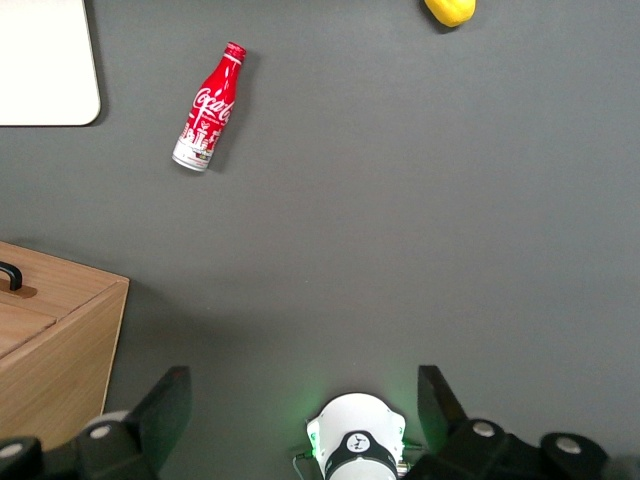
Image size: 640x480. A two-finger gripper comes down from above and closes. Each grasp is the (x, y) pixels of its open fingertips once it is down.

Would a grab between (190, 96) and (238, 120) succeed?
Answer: Yes

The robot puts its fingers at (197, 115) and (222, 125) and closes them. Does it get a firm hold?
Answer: No

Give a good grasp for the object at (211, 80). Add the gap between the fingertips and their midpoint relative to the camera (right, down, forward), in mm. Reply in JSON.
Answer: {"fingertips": [[192, 97], [236, 119]], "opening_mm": 74, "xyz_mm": [-170, -204, 593]}

